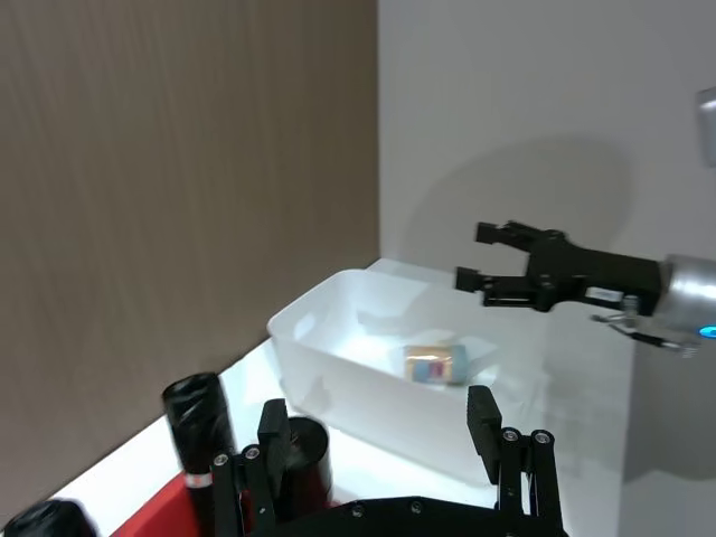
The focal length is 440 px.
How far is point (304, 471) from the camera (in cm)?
27.5
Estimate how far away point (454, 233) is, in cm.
84.6
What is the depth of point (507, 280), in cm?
33.9
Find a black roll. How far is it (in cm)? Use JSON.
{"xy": [195, 402], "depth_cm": 33.3}
